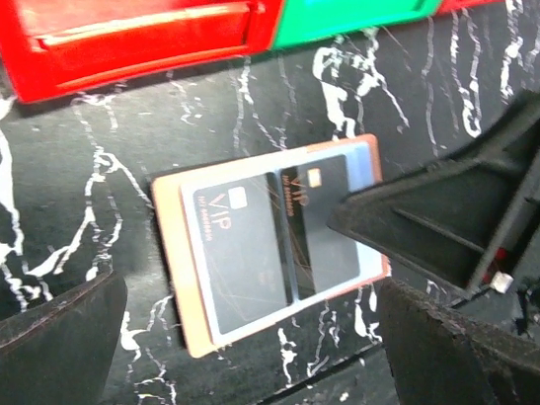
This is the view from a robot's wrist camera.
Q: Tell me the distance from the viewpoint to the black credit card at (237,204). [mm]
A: 243 millimetres
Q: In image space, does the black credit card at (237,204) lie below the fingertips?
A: no
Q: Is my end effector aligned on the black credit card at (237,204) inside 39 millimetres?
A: no
